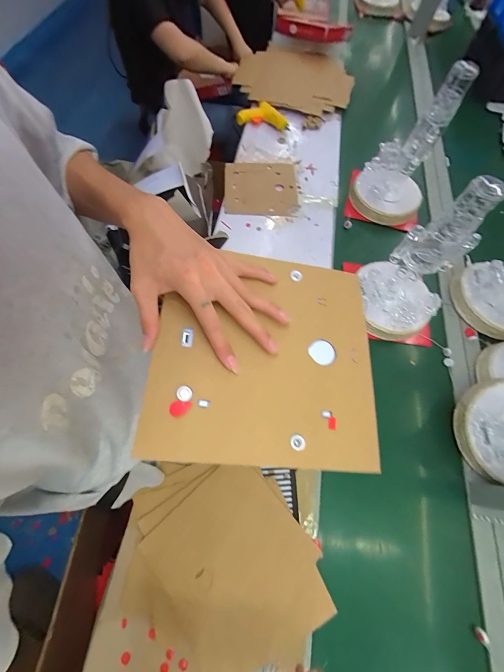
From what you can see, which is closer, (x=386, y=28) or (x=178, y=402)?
(x=178, y=402)

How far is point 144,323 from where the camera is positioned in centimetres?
25.1

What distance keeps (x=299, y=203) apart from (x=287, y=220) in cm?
8.4

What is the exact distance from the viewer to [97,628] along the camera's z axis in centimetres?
43.5

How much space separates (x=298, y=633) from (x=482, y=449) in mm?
456

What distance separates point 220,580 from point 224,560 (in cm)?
2.7

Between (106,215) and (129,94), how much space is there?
1.42 m

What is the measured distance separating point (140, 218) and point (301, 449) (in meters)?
0.26

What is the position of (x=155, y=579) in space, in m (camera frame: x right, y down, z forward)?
(-0.159, 0.399, 0.452)

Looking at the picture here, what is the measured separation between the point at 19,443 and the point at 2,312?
0.09m

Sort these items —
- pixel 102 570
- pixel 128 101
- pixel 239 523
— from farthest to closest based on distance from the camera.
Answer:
pixel 128 101 → pixel 102 570 → pixel 239 523

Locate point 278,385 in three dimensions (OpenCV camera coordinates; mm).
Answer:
(26, 48, 266)

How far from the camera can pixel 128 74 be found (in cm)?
121.4

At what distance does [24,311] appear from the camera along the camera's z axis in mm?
184

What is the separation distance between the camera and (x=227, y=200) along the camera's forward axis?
84.1 centimetres

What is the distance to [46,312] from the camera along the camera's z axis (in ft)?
0.67

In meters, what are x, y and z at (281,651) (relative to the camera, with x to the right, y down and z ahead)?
(0.046, 0.491, 0.429)

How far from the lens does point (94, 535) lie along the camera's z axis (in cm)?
85.6

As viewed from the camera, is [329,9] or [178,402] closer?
[178,402]

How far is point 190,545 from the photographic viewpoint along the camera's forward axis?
0.49 m

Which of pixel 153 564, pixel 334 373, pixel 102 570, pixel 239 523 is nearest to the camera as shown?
pixel 334 373

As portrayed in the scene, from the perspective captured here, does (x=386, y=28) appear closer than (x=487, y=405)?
No

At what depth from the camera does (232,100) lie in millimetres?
1136
